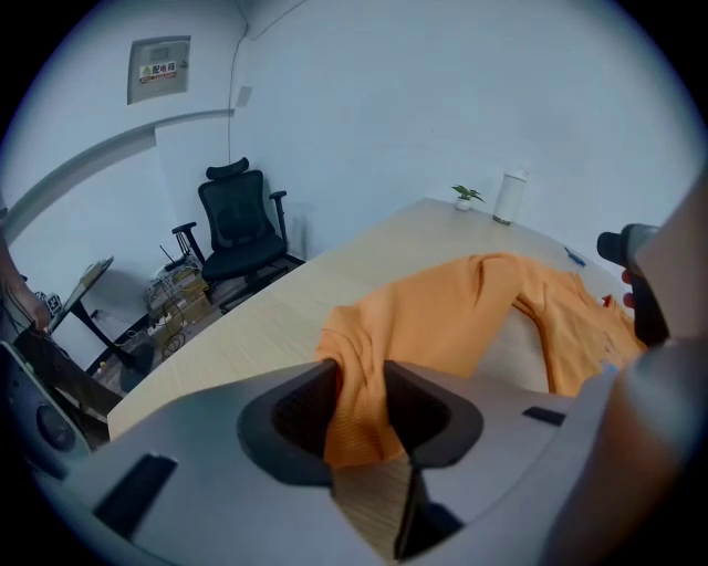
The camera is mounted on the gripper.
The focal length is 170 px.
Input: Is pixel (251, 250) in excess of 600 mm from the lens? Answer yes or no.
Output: yes
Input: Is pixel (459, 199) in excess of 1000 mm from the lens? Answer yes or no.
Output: no
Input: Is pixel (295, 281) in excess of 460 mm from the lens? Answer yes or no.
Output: no
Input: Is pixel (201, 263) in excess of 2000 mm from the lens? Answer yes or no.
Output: no
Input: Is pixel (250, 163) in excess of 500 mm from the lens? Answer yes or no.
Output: yes
